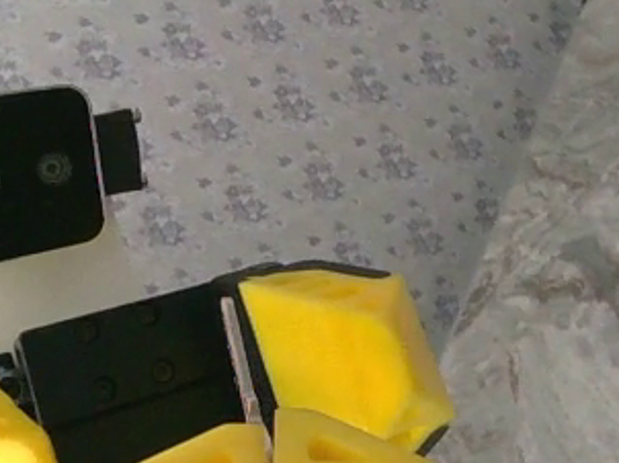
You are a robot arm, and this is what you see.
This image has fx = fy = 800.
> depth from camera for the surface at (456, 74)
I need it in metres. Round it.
Depth: 0.89 metres.
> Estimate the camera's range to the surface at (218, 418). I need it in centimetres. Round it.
Roughly 21 centimetres from the viewpoint.
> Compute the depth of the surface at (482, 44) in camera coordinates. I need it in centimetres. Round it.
I'd estimate 90 centimetres.
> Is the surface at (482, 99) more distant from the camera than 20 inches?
Yes.
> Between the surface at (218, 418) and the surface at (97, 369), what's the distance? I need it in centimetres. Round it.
Around 3 centimetres, point to point.
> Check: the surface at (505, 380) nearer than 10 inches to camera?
No.
